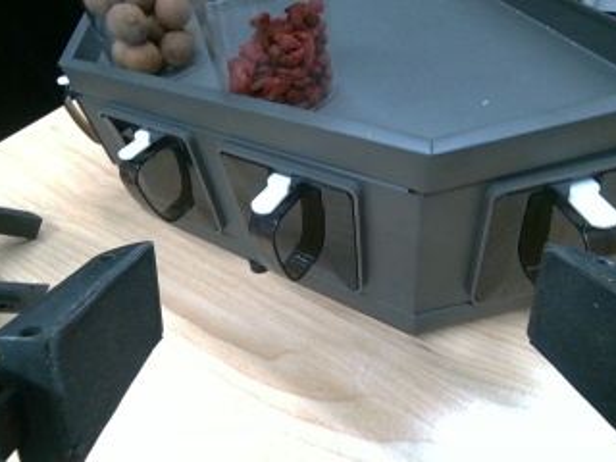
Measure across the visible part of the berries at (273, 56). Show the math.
True size: about 4.9 cm
Opposite edges: (229, 60), (327, 53)
Size in the image = sqrt((327 - 229)^2 + (60 - 53)^2) = 98 px
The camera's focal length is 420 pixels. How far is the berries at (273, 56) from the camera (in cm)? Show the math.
Distance from the camera = focal length * true size / size in the image = 420 * 4.9 / 98 = 21.0 cm
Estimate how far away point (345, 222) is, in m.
0.201
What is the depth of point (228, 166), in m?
0.226
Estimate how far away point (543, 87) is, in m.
0.207
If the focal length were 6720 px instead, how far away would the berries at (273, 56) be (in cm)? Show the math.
Distance from the camera = focal length * true size / size in the image = 6720 * 4.9 / 98 = 336.0 cm
